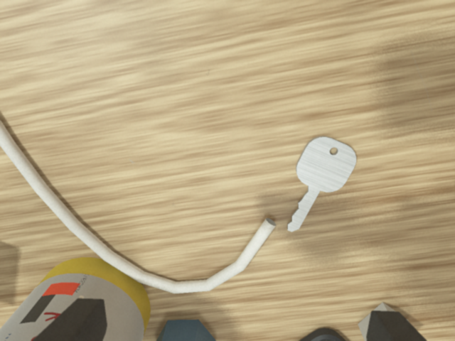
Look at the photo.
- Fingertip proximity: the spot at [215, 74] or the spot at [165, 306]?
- the spot at [215, 74]
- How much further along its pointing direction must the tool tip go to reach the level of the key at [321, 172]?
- 10 cm
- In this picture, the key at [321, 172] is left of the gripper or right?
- right
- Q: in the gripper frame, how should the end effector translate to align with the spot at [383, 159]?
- right: 7 cm / up: 1 cm
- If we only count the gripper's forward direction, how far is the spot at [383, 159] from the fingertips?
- 10 cm
